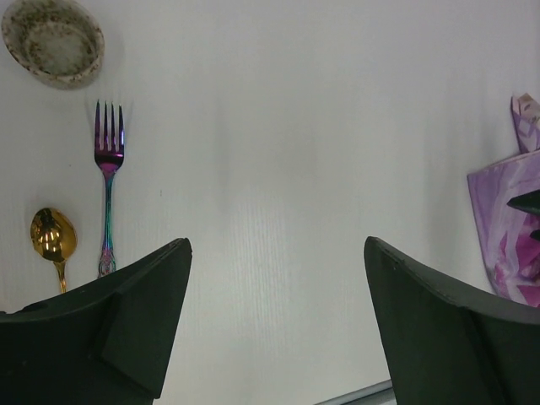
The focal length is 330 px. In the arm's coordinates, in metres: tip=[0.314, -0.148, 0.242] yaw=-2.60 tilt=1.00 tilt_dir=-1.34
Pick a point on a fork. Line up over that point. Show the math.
Fork: pixel (107, 151)
Where the gripper would land: (187, 232)
Error right in the image: about -0.079 m
Error up in the image: about 0.080 m
Image right, in the arm's axes = (cos(yaw), sin(yaw)) = (cos(-2.60), sin(-2.60)) = (-0.857, -0.516)
Image up, in the arm's axes = (-sin(yaw), cos(yaw)) = (0.516, -0.857)
Move = error right * image right + error up * image up = -0.079 * (-0.857, -0.516) + 0.080 * (0.516, -0.857) = (0.109, -0.028) m
Target = tip + move = (0.314, -0.148) + (0.109, -0.028) = (0.423, -0.176) m
Length of the move = sqrt(0.109^2 + (-0.028)^2) = 0.113 m
Already lined up (within 0.02 m)? 0.113 >= 0.02, so no
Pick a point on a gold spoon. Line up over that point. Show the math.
Gold spoon: pixel (53, 235)
Where the gripper would land: (187, 232)
Error right in the image: about -0.119 m
Error up in the image: about -0.001 m
Image right, in the arm's axes = (cos(yaw), sin(yaw)) = (cos(-2.60), sin(-2.60)) = (-0.857, -0.516)
Image up, in the arm's axes = (-sin(yaw), cos(yaw)) = (0.516, -0.857)
Move = error right * image right + error up * image up = -0.119 * (-0.857, -0.516) + (-0.001) * (0.516, -0.857) = (0.101, 0.062) m
Target = tip + move = (0.314, -0.148) + (0.101, 0.062) = (0.415, -0.086) m
Length of the move = sqrt(0.101^2 + 0.062^2) = 0.119 m
Already lined up (within 0.02 m)? 0.119 >= 0.02, so no
